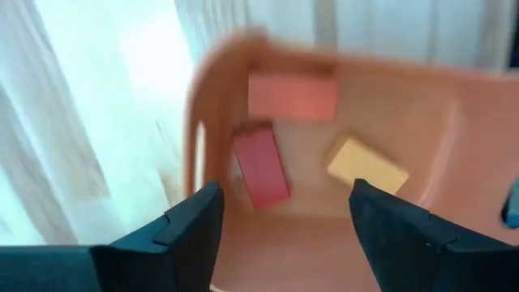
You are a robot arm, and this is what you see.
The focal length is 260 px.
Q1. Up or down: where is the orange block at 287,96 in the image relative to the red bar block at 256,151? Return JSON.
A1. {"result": "up"}

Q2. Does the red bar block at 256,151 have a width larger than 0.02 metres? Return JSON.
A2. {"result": true}

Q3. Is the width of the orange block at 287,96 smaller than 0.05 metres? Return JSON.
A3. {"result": true}

